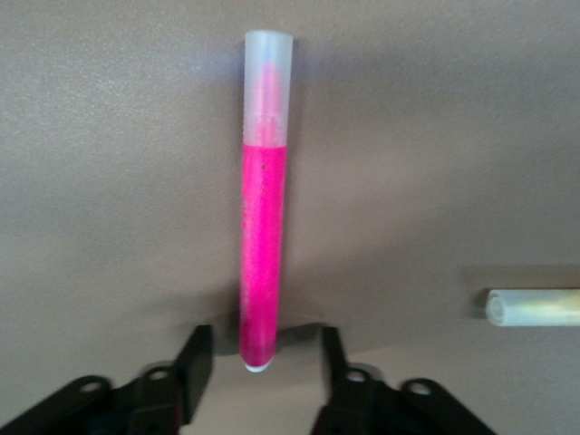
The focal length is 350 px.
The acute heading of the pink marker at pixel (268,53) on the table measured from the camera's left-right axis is 87 degrees.
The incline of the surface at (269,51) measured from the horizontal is 4 degrees.
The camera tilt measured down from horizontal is 71 degrees.
